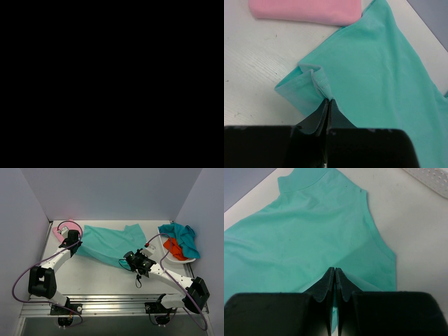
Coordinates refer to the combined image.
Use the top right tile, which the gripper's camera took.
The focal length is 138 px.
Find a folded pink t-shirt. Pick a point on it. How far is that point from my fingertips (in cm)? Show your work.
Where the fingertips would meet: pixel (330, 101), depth ≈ 14.9 cm
Folded pink t-shirt: pixel (304, 8), depth ≈ 24.3 cm
Forward = object depth - fingertip depth = 24.3 - 14.9 = 9.4 cm
Right of the fingertips ≈ -4.9 cm
Down from the fingertips ≈ -15.4 cm
Distance = √(forward² + right² + down²) = √(9.4² + (-4.9)² + (-15.4)²) = 18.7 cm
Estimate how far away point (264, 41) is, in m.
0.243
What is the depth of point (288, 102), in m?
0.257
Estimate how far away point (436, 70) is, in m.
0.412
